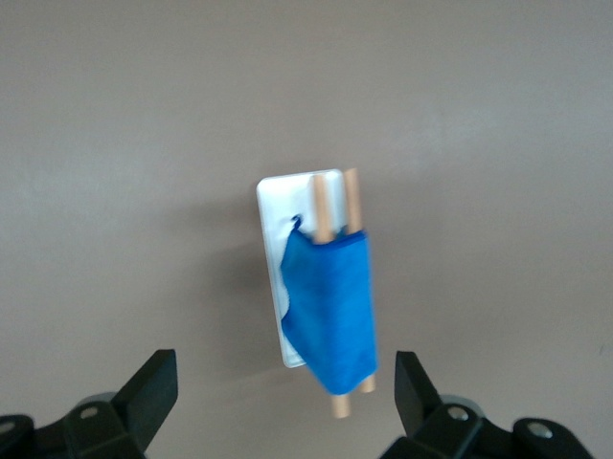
Operator: quick q: the spot at pixel [427, 82] under 11 inches from the cam? (yes/no)
Robot: no
Operator: What's the depth to the spot at pixel [113, 371]?
Robot: 16.7 inches
Operator: Farther one, the spot at pixel [488, 207] or the rods at pixel [353, 201]?
Robot: the spot at pixel [488, 207]
Operator: Checking: how far is the spot at pixel [427, 82] from the rods at pixel [353, 201]?
Robot: 9.6 inches
